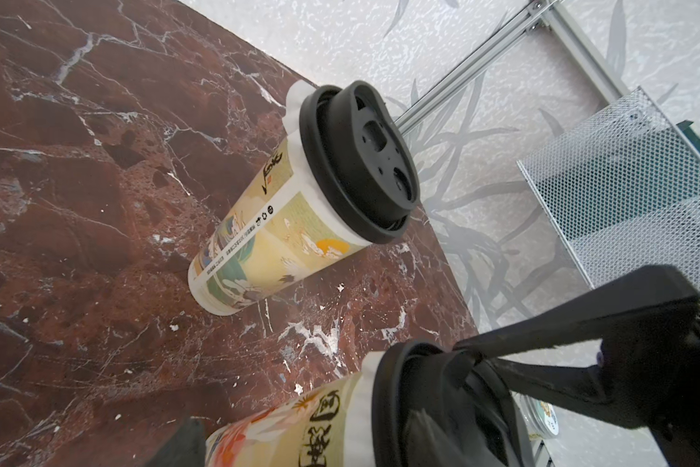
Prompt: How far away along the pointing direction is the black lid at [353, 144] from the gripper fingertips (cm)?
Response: Close to 9 centimeters.

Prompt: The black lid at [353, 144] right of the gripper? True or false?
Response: true

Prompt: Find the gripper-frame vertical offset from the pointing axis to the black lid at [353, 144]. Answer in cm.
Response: It's 7 centimeters up in the gripper's frame.

